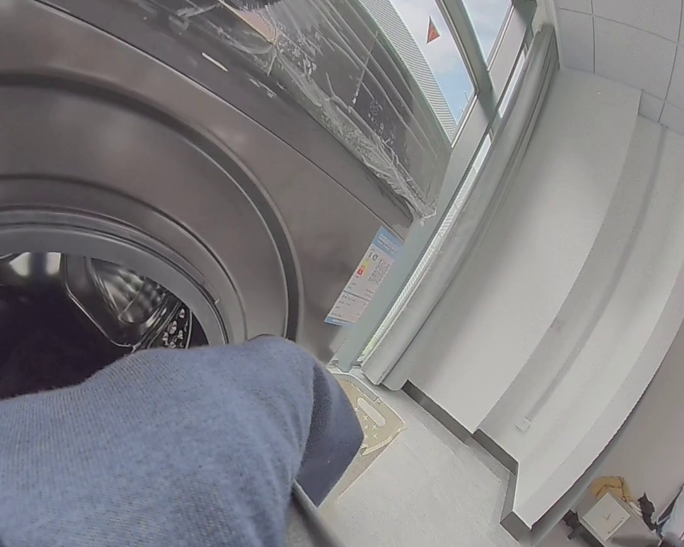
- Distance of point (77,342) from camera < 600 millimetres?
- Yep
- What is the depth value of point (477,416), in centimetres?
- Point (477,416) sits about 220.3 centimetres away.
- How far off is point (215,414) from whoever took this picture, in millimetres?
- About 63 millimetres.
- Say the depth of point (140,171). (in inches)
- 5.9 inches, roughly.
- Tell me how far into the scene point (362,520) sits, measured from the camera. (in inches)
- 35.8 inches or so.
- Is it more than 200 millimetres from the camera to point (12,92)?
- Nope
